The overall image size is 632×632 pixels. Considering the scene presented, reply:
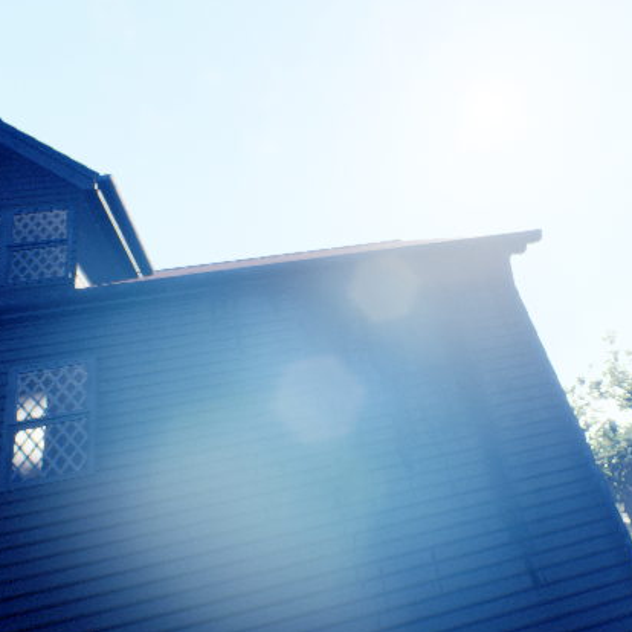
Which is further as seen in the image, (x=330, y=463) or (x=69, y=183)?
(x=69, y=183)

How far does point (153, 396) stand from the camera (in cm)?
643

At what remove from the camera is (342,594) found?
523cm

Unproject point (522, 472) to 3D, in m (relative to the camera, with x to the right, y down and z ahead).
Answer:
(2.64, 2.00, 5.92)

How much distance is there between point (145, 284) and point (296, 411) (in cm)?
266

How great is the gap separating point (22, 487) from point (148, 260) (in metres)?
4.78

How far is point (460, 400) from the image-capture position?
6.42m

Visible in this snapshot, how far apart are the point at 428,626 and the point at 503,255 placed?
16.9 ft

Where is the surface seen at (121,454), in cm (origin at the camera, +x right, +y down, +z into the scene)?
(-231, 168, 604)

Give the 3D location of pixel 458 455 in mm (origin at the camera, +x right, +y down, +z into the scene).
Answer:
(1844, 1797, 6030)

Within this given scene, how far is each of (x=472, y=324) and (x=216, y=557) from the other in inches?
180

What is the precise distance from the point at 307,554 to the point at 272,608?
0.63m

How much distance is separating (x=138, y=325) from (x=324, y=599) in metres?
4.26

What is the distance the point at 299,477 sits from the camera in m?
5.89

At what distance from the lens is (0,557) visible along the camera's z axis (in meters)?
5.45

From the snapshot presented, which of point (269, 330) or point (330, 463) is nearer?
point (330, 463)

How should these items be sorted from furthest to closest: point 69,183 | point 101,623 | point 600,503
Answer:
point 69,183, point 600,503, point 101,623

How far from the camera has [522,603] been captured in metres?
5.16

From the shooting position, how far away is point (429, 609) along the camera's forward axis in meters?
5.14

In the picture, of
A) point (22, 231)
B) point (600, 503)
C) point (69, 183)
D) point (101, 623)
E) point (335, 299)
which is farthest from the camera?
point (22, 231)

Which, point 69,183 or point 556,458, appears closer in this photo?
point 556,458

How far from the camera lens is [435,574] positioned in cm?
532

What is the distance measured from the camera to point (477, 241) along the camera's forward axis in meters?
7.33
